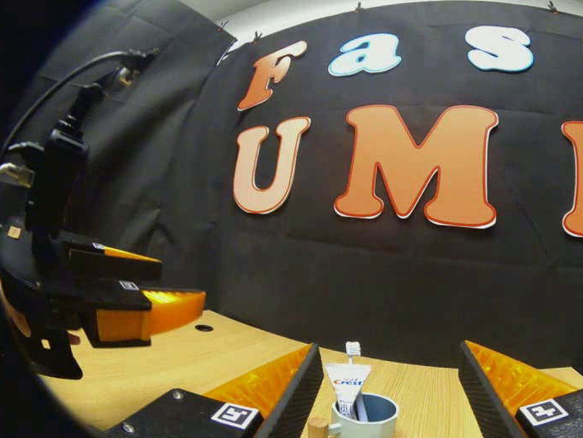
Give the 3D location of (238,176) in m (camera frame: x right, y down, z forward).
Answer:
(-0.176, -0.149, 0.850)

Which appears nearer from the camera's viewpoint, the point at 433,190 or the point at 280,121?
the point at 433,190

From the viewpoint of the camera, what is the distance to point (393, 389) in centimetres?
39.0

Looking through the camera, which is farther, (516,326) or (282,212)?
(282,212)

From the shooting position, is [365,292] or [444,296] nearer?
[444,296]

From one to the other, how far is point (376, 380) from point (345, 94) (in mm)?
759

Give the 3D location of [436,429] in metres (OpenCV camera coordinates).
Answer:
(0.168, 0.352, 0.237)

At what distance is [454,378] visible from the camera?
396 millimetres

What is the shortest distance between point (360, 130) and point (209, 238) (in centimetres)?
62.0

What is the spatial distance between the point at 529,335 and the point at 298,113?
84.5cm

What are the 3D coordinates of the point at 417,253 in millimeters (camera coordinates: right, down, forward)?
(250, 80, 495)

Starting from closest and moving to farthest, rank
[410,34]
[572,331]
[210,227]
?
[572,331]
[410,34]
[210,227]

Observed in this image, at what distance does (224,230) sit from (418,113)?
0.67m

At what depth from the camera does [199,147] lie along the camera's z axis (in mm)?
950

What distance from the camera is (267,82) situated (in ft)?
2.74

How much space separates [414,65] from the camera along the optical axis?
20.76 inches

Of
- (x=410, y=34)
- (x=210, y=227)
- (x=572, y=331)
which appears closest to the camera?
(x=572, y=331)

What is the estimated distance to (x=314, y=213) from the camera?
0.65m

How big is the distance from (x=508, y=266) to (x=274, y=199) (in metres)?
0.59

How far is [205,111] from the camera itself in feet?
3.17

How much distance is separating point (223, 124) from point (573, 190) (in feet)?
3.43

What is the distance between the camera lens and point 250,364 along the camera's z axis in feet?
1.62

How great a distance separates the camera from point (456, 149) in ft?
1.47
